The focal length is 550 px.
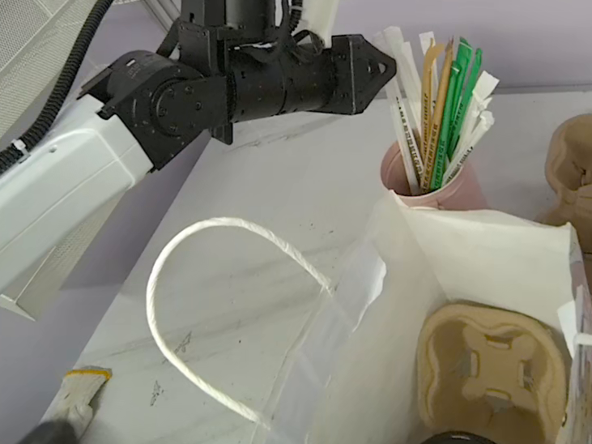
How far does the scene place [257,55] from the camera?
42.4 centimetres

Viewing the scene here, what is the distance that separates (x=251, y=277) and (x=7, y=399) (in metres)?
0.353

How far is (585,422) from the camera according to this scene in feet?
0.855

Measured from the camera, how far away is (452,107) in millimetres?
510

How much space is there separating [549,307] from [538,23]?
0.407 metres

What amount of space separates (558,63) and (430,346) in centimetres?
43.0

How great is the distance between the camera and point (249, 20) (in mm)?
401

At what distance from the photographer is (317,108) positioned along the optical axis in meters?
0.479

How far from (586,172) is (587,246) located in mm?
90

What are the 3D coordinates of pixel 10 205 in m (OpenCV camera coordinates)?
(-0.174, -0.013, 0.350)

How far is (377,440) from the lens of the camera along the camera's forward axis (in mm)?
409

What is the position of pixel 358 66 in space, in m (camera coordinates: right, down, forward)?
(0.055, -0.130, 0.463)

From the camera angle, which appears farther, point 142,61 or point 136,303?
point 136,303

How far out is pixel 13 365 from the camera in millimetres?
789

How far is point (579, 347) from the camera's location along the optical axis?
0.809 feet

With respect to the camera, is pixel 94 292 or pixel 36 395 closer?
pixel 36 395

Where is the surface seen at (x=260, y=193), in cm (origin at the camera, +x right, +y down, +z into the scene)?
(-5.2, -4.7, 83.7)

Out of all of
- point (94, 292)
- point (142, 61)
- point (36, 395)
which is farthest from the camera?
point (94, 292)

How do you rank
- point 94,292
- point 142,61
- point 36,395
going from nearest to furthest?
point 142,61
point 36,395
point 94,292

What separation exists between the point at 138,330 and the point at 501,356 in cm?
52.6

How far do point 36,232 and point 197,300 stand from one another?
42.1 centimetres

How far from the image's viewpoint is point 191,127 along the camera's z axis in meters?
0.393
